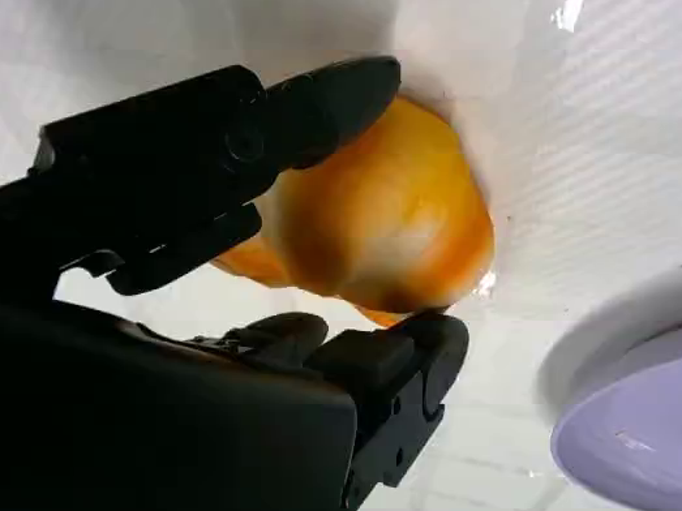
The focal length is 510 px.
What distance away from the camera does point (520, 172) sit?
0.516ft

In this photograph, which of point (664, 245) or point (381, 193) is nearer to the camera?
point (381, 193)

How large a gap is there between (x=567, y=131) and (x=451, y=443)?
0.802 feet

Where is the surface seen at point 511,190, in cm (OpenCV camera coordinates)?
(5.5, -2.1, 16.3)

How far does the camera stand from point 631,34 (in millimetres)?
120

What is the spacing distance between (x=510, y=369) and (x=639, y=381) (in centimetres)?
5.6

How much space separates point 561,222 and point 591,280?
32 mm

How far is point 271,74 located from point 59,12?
0.214 feet

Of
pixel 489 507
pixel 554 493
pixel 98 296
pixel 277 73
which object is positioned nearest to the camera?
pixel 277 73

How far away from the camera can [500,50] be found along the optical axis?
0.433 ft

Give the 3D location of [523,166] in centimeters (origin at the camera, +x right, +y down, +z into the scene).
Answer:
(5.6, -2.7, 15.5)

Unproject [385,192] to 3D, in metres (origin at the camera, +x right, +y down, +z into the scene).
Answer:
(0.012, -0.016, 0.133)

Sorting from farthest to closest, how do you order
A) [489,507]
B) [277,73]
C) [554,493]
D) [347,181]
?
[489,507]
[554,493]
[277,73]
[347,181]

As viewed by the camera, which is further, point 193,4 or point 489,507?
point 489,507

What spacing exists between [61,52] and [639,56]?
168 mm

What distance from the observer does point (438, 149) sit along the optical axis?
139 millimetres

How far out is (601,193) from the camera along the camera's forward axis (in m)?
0.155

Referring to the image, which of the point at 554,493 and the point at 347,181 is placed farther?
the point at 554,493

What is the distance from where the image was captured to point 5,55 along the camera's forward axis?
176mm

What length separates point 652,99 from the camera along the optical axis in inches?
5.09

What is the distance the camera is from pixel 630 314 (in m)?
0.191

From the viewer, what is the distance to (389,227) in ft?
0.451
